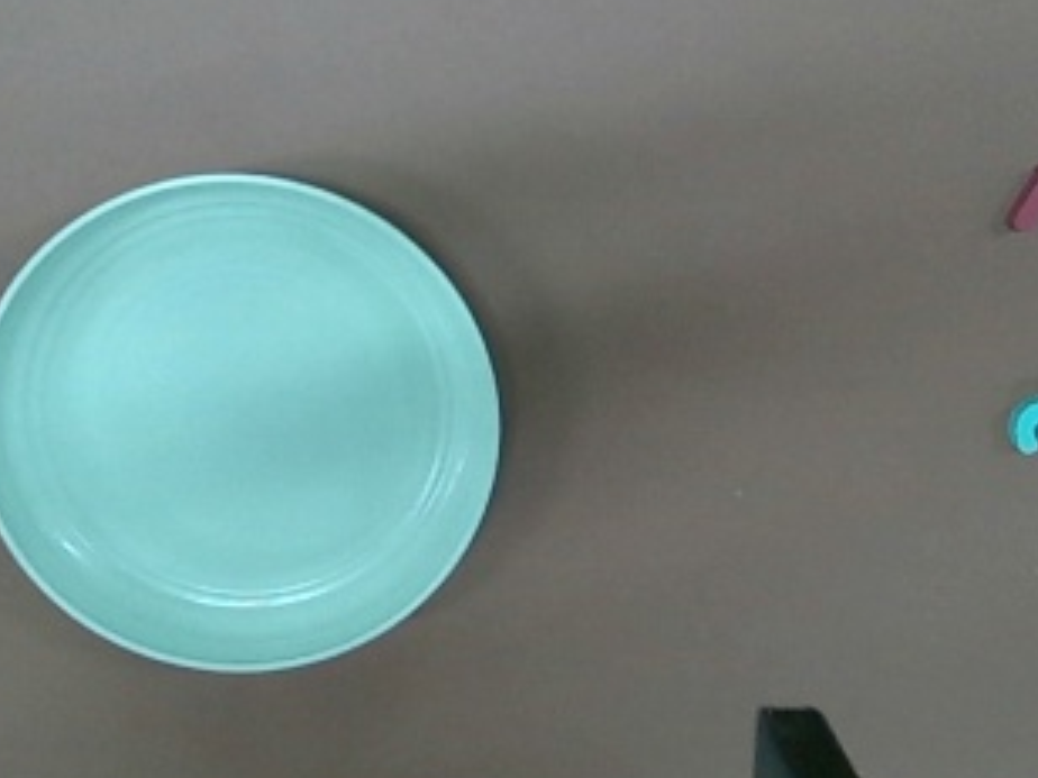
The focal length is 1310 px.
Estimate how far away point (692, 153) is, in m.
0.50
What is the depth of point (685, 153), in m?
0.50
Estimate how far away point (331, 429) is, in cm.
51.2
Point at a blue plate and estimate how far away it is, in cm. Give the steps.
Position in the image: (230, 378)
Opposite edges: (235, 176), (235, 668)
Size in pixels = 668 − 176 = 492 px
True size ≈ 19.5 cm
Distance from the camera = focal length × true size ÷ size in pixels = 1310 × 19.5 ÷ 492 = 51.9 cm
